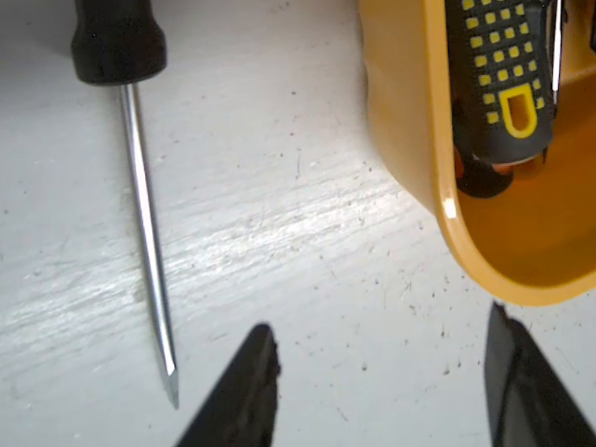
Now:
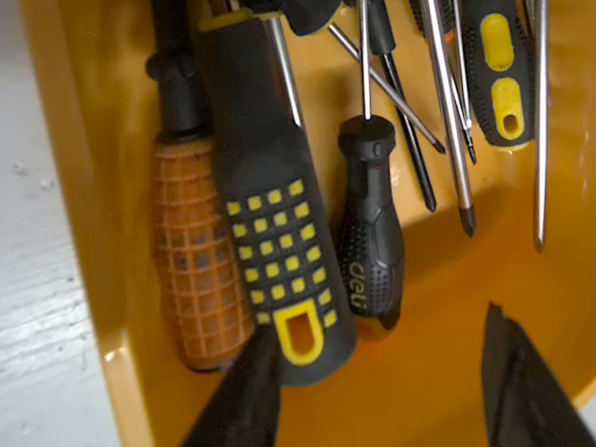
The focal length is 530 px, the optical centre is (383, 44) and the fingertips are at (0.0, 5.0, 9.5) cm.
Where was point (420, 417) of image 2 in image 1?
[595, 207]
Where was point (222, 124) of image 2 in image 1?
out of view
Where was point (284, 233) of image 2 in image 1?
[508, 26]
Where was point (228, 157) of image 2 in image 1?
out of view
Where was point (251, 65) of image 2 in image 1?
out of view
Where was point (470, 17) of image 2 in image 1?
out of view
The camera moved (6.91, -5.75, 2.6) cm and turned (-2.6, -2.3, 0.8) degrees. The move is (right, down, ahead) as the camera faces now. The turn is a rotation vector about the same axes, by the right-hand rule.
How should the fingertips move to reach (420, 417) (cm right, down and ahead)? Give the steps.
Same point in image 1: (595, 207)
Lens distortion: small
Without the rotation = (595, 207) rotated by (2.6, 2.3, -0.8) degrees = (619, 180)
Shift in y = 180 − 417 = -237 px
Pixels from centre = 180 − 44 = 136 px
Depth = (focal length × move down − pixels from centre × move ahead) / shift = (530 × (-5.75) − 136 × 2.6) / (-237) = (-3047.5 − 353.6) / (-237) = -3401.1 / (-237) = 14.4 cm
Right of the camera ≈ 1.0 cm
Down from the camera ≈ 9.5 cm
From the fingertips = (right, down, depth) − fingertips = (1.0, 9.5, 14.4) − (0.0, 5.0, 9.5) = (1.0, 4.5, 4.9) cm
Is that point where the fingertips would close? no
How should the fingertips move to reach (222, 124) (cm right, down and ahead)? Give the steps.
Same point in image 1: out of view, so can't triangulate
Depth by eye ≈ 13.6 cm
Right of the camera ≈ -4.1 cm
Down from the camera ≈ 1.9 cm
From the fingertips = (right, down, depth) − fingertips = (-4.1, 1.9, 13.6) − (0.0, 5.0, 9.5) = (-4.1, -3.1, 4.1) cm
Is that point where the fingertips would close? no
